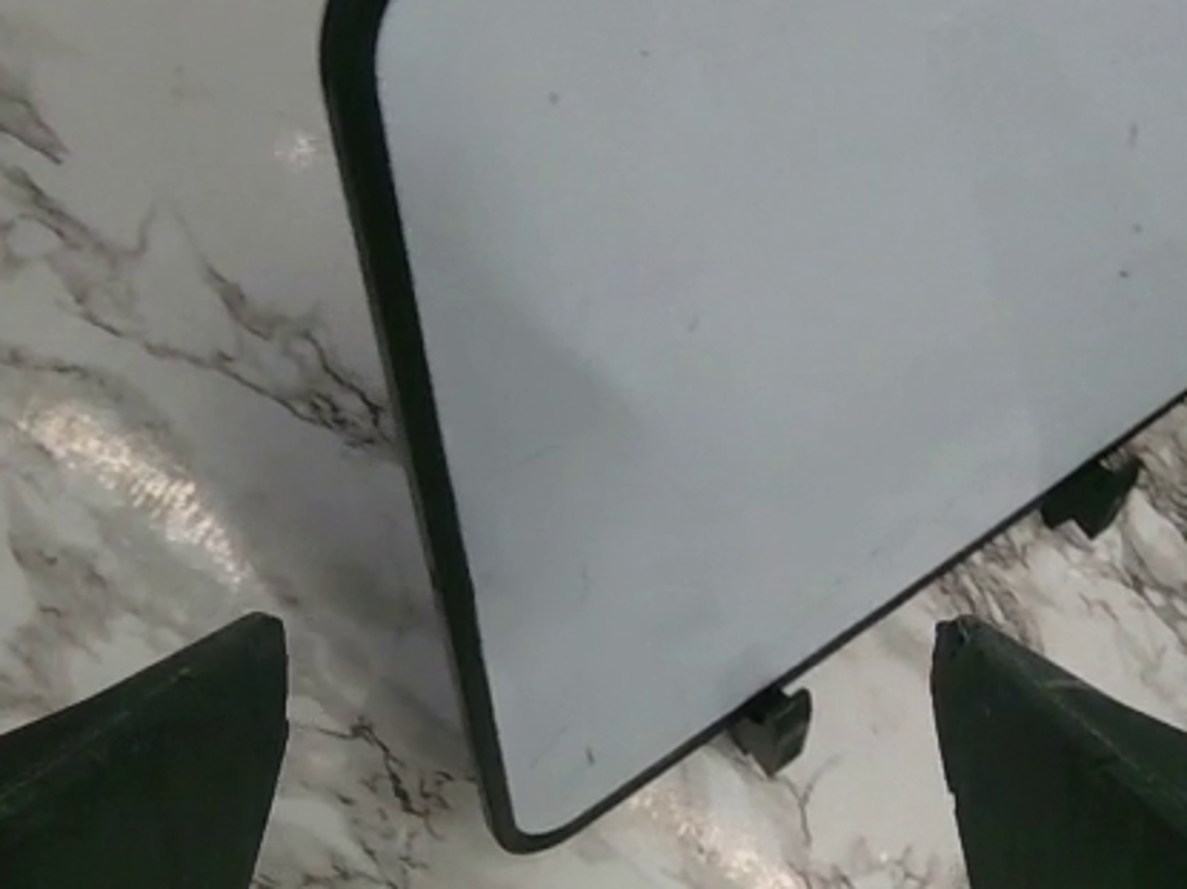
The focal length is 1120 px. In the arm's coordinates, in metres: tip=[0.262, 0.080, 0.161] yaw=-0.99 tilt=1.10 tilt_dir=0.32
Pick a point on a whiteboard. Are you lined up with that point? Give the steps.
Whiteboard: at (853, 255)
Spot straight below the gripper: (465, 651)
Gap right in the picture ≈ 0.063 m
Gap up in the picture ≈ 0.075 m
Picture right, in the arm's axes = (cos(yaw), sin(yaw)) = (cos(-0.99), sin(-0.99)) = (0.549, -0.836)
Picture up, in the arm's axes = (-sin(yaw), cos(yaw)) = (0.836, 0.549)
Move = gap right · picture right + gap up · picture up = 0.063 · (0.549, -0.836) + 0.075 · (0.836, 0.549) = (0.097, -0.011) m
New position = tip + move = (0.262, 0.080) + (0.097, -0.011) = (0.359, 0.069) m
Distance to move = √(0.097² + (-0.011)²) = 0.098 m
Lined up (within 0.02 m)? 0.098 ≥ 0.02, so no
